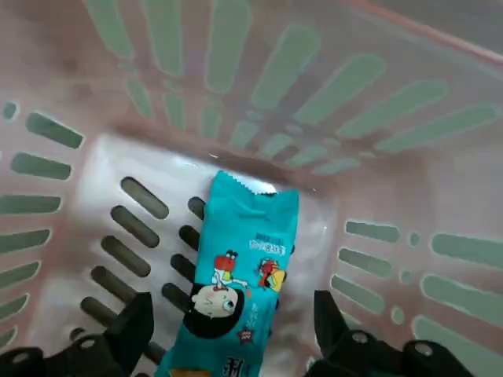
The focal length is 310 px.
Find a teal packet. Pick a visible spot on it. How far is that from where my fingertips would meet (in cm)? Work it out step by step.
Where the fingertips would meet: at (235, 296), depth: about 15.6 cm
Teal packet: at (236, 275), depth: about 15.2 cm
Ahead = object depth - fingertip depth = 15.2 - 15.6 = -0.4 cm
Right of the fingertips: about 0.1 cm
Down from the fingertips: about -1.2 cm
Total distance = sqrt(ahead^2 + right^2 + down^2) = sqrt((-0.4)^2 + 0.1^2 + (-1.2)^2) = 1.3 cm
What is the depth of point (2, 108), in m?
0.106
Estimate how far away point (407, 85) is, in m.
0.074
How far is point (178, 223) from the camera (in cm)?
18.4
